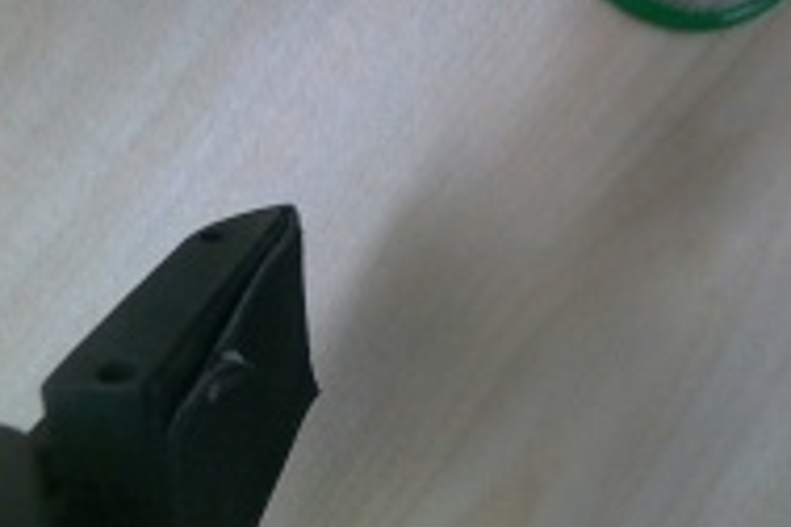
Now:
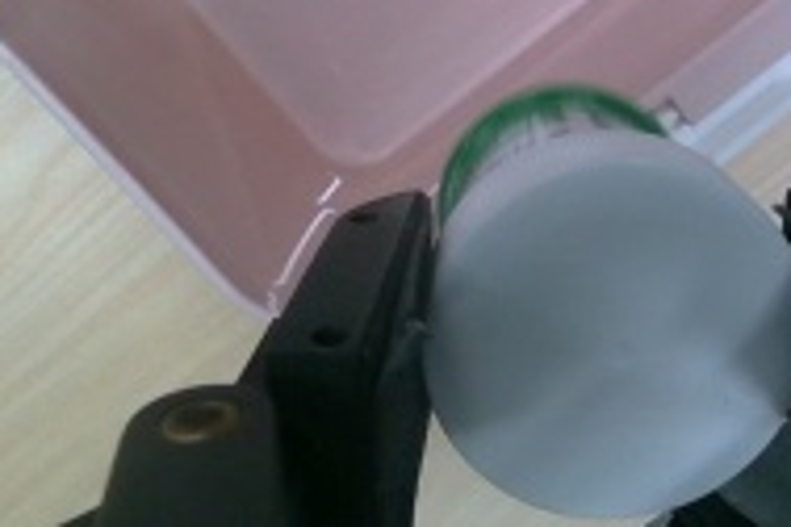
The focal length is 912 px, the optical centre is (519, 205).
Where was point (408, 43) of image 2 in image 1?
out of view
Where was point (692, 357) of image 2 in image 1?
moved
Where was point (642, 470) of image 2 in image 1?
moved
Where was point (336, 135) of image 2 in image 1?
out of view
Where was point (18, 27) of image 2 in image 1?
out of view
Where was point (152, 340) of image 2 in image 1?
out of view
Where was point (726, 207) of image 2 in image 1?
moved
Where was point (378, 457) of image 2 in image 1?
on the gripper
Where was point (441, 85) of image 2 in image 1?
out of view
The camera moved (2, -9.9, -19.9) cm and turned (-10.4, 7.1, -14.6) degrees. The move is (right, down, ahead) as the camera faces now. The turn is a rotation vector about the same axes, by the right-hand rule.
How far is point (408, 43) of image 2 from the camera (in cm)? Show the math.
Same point in image 1: out of view, so can't triangulate
Depth by eye ≈ 29.5 cm
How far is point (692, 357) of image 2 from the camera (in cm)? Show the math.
Same point in image 1: it moved, so can't triangulate
Depth by eye ≈ 9.2 cm
